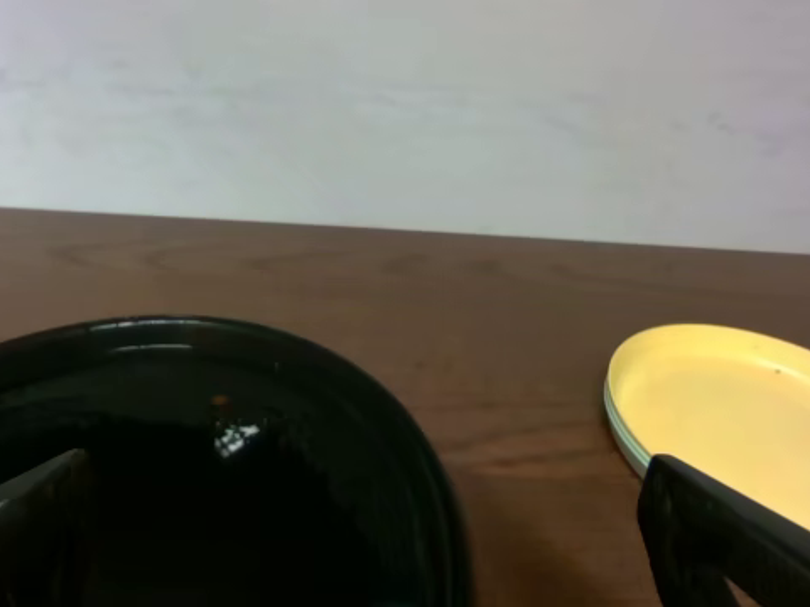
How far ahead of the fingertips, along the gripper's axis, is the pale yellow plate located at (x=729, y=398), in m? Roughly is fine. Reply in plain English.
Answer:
The approach depth from the fingertips to the pale yellow plate located at (x=729, y=398) is about 0.24m.
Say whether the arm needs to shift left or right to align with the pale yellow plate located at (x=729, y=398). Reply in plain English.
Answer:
With the gripper as reference, the pale yellow plate located at (x=729, y=398) sits to the right.
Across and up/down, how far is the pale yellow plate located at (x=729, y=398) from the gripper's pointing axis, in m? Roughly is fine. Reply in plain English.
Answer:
To center the pale yellow plate located at (x=729, y=398) on the tool axis, the gripper moves 0.25m to the right and 0.14m down.
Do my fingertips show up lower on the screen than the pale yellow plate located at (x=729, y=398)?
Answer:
Yes.
